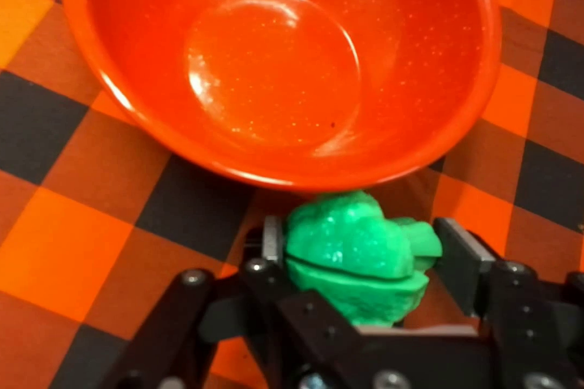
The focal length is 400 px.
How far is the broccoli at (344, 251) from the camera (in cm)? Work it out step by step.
Actual size ≈ 5.4 cm
Edges: (286, 222), (424, 291)
Size in the image = √((424 - 286)² + (291 - 222)²) = 154 px
Depth = focal length × actual size / size in the image = 400 × 5.4 / 154 = 14.0 cm
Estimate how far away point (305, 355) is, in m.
0.09
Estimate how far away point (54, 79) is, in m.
0.18
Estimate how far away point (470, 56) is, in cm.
15.9
